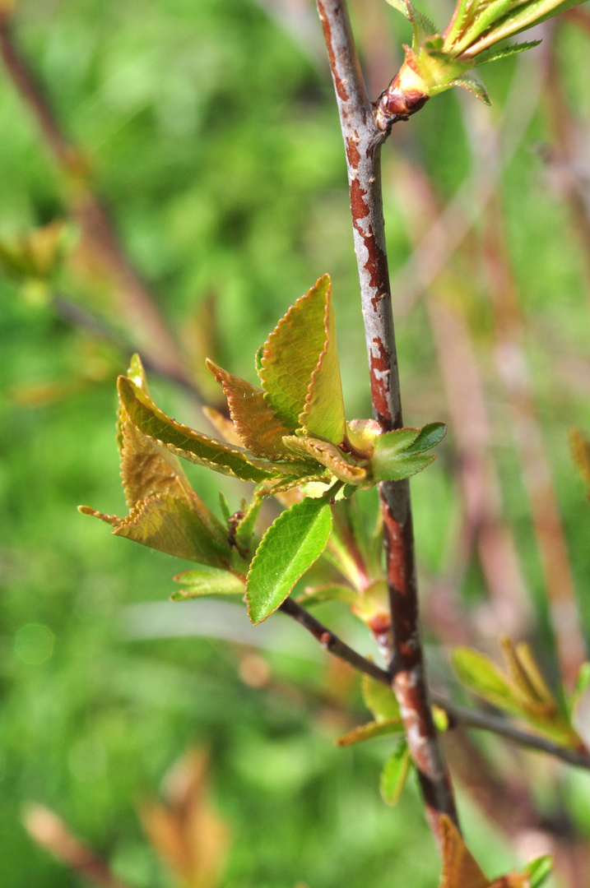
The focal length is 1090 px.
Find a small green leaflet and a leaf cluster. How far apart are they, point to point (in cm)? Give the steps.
Small green leaflet: pixel (305, 367), depth ≈ 15.4 cm
Leaf cluster: pixel (264, 455), depth ≈ 16.1 cm
Difference across the image ≈ 1.4 cm
Depth difference = 16.1 - 15.4 = 0.7 cm
Total distance = sqrt(difference across the image^2 + depth difference^2) = sqrt(1.4^2 + 0.7^2) = 1.6 cm
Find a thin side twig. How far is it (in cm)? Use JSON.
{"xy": [333, 642], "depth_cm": 17.1}
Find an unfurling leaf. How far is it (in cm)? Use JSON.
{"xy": [195, 441], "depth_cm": 15.6}
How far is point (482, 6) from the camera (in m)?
0.145
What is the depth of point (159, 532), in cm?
16.1
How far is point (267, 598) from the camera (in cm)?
15.6
